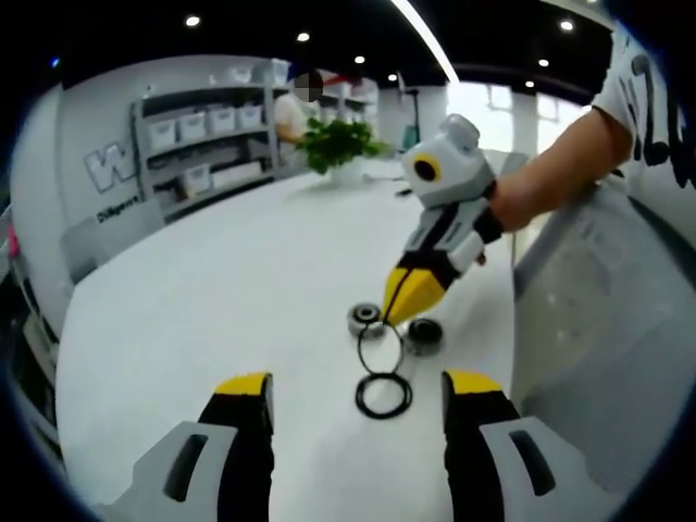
From the lens, the spot at (x=274, y=135) is about 209.6 cm away.
In the depth comparison of the spot at (x=475, y=186) and the spot at (x=431, y=233), the closer one is the spot at (x=475, y=186).
In this image, the depth of the spot at (x=334, y=137) is roughly 76.2 cm.
In camera coordinates, the spot at (x=271, y=320) has a depth of 26.4 cm.
From the viewpoint of this photo, the spot at (x=343, y=377) is 19.2 cm away.
